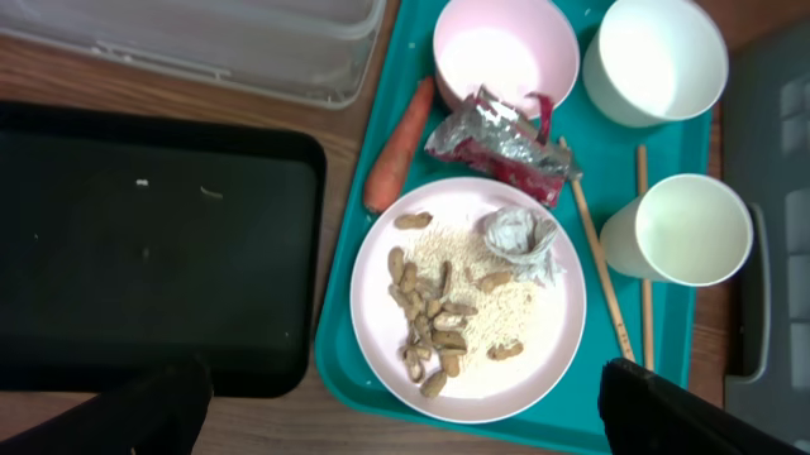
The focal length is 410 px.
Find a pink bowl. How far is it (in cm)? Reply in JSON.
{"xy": [504, 39], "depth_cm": 35.6}
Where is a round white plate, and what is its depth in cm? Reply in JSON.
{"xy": [468, 197], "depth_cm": 33.6}
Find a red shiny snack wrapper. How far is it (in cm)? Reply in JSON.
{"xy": [487, 138], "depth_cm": 29.7}
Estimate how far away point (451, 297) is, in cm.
31.7
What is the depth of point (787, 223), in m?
0.328
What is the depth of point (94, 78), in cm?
32.6
